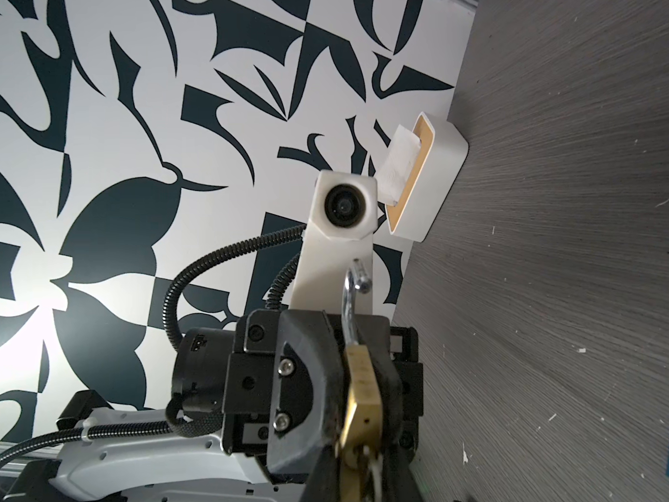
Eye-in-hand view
Quick one: fingertip distance to the open-shackled brass padlock seen at (359, 398), in millimeters? Leave out the unit.
25
